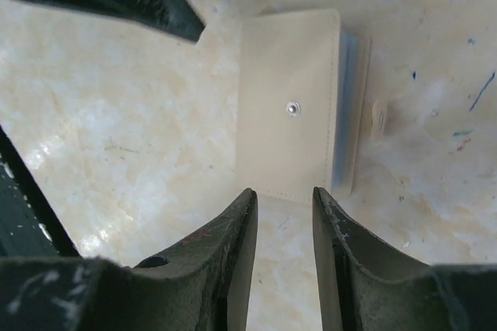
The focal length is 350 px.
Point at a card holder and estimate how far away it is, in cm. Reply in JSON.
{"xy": [304, 61], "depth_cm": 18.5}
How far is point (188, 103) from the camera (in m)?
0.249
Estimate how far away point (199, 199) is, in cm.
25.7
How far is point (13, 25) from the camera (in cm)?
28.2
